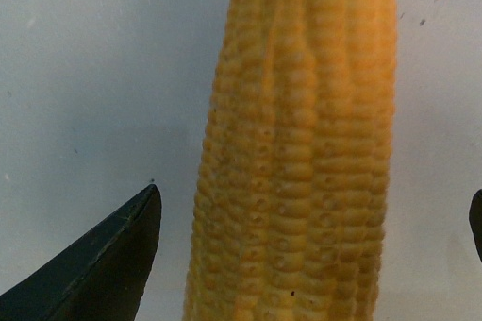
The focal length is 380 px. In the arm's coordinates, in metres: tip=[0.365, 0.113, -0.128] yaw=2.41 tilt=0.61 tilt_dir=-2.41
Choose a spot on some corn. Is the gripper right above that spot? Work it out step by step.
Corn: at (298, 123)
Spot straight below the gripper: (313, 201)
Error right in the image ≈ -0.007 m
Error up in the image ≈ 0.019 m
Image right, in the arm's axes = (cos(yaw), sin(yaw)) = (cos(2.41), sin(2.41)) = (-0.744, 0.668)
Image up, in the arm's axes = (-sin(yaw), cos(yaw)) = (-0.668, -0.744)
Move = error right · image right + error up · image up = -0.007 · (-0.744, 0.668) + 0.019 · (-0.668, -0.744) = (-0.007, -0.019) m
Goal = tip + move = (0.365, 0.113) + (-0.007, -0.019) = (0.358, 0.094) m
Length of the move = √((-0.007)² + (-0.019)²) = 0.02025 m
Lined up (within 0.02 m)? 0.02025 ≥ 0.02, so no
